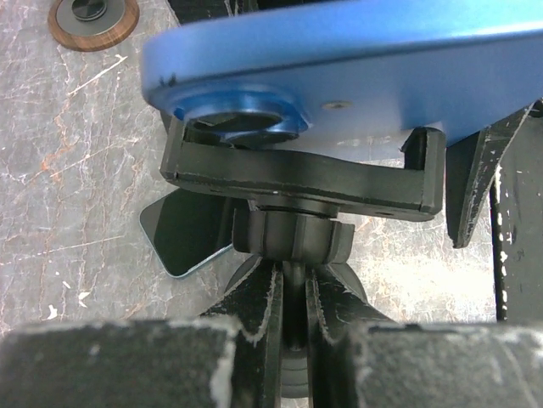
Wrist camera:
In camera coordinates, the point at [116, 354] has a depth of 0.03 meters.
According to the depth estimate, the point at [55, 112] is 0.37 meters from the camera.
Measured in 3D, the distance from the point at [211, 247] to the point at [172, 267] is 0.03 meters.
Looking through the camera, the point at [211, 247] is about 0.31 meters away.
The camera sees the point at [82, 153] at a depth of 0.35 meters.
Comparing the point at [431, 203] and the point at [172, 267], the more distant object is the point at [172, 267].
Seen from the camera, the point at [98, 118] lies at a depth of 0.37 meters.
